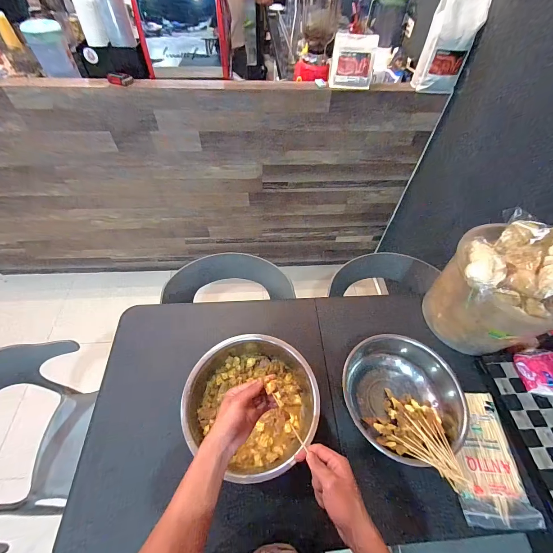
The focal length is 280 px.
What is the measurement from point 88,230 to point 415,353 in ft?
5.531

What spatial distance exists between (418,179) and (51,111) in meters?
1.607

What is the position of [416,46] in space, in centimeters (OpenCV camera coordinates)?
(69.0, -113.7, 137.5)

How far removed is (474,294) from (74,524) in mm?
978

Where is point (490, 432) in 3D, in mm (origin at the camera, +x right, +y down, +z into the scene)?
(514, 375, 669)

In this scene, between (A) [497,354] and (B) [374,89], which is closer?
(A) [497,354]

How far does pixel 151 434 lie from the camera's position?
0.786 m

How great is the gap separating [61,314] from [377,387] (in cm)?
194.3

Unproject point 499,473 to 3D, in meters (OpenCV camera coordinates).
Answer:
(0.497, 0.441, 0.622)

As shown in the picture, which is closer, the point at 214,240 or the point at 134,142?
the point at 134,142

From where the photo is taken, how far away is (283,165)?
131.3cm

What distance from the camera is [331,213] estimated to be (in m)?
1.577

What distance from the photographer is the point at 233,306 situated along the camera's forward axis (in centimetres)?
104.1

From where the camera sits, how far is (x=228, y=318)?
40.28 inches

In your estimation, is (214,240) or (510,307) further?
(214,240)

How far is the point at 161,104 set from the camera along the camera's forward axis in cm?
108.1

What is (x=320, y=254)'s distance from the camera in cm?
179.7

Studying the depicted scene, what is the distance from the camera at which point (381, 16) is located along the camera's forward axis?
1388 mm

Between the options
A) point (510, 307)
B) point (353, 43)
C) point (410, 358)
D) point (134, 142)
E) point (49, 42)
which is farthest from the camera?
point (49, 42)

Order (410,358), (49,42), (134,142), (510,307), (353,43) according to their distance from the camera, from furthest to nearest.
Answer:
(49,42) → (134,142) → (353,43) → (410,358) → (510,307)

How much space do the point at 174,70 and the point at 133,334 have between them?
99.7 centimetres

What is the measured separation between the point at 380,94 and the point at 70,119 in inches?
48.18

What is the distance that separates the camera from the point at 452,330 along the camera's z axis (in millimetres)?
785
